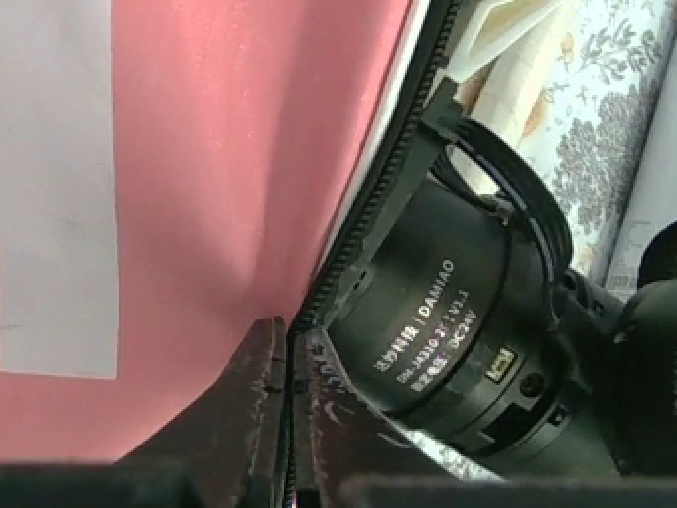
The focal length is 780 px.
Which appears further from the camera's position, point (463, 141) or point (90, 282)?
point (463, 141)

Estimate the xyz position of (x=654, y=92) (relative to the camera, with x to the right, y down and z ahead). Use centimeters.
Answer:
(20.6, -10.6, 51.4)

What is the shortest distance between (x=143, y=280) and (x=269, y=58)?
45mm

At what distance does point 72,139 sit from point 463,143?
0.079m

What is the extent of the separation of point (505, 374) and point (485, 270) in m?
0.023

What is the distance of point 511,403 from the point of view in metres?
0.176

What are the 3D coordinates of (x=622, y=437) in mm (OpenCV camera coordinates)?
(61, 40, 171)

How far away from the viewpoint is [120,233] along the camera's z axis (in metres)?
0.135

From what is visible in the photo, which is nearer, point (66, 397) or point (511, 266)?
point (66, 397)

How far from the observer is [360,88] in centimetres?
12.9

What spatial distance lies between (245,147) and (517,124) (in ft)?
0.819

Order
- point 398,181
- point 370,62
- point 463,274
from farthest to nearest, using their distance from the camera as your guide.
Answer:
point 463,274 > point 398,181 > point 370,62

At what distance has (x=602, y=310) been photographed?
0.598 feet

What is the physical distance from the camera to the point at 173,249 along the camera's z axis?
0.445ft

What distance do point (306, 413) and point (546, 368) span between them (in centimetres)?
9.2

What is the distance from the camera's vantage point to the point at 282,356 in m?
0.125

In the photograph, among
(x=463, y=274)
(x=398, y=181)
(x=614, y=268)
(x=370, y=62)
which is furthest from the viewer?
(x=614, y=268)

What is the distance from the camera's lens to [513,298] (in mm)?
173

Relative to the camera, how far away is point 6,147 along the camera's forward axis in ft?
0.428

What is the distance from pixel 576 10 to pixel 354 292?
32.9cm

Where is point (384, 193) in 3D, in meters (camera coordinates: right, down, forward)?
(0.008, -0.011, 0.137)

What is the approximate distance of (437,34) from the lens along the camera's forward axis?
133 millimetres
